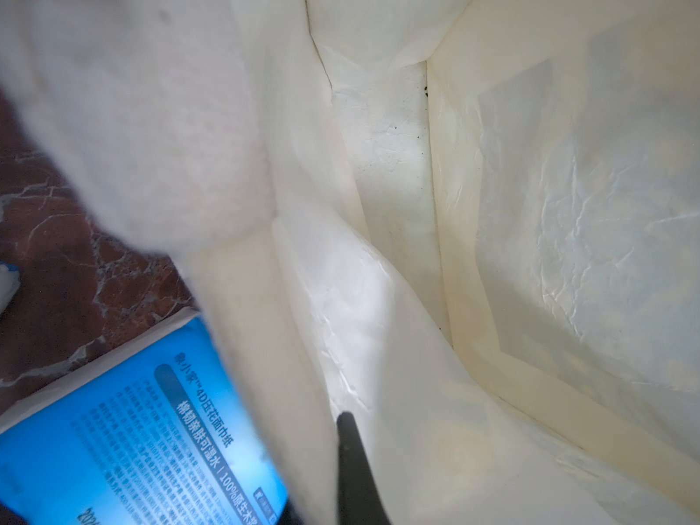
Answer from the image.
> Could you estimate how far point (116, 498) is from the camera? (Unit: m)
Close to 0.118 m.
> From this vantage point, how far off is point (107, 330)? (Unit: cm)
Its depth is about 17.4 cm.
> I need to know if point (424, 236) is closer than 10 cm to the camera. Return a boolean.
False
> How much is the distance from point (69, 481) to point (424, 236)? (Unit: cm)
Close to 27.1 cm.
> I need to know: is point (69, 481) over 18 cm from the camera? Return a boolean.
False
